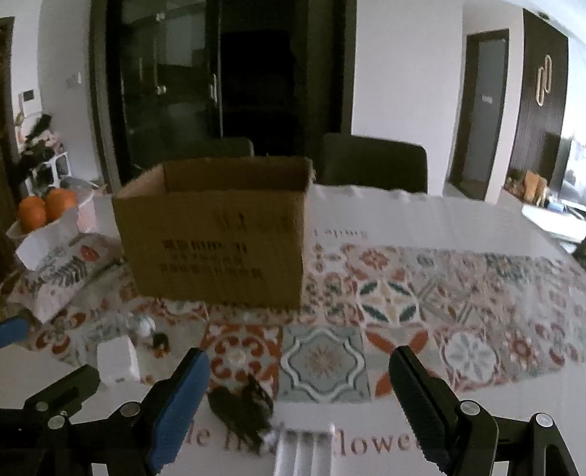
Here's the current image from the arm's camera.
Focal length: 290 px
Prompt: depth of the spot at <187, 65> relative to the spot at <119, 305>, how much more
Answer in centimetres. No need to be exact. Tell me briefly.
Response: By about 101 centimetres.

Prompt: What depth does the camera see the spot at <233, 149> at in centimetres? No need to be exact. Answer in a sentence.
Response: That's 78 centimetres.

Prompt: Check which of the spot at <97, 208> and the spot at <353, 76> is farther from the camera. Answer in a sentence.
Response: The farther one is the spot at <353, 76>.

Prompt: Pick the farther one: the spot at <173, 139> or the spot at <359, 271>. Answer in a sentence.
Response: My answer is the spot at <173, 139>.

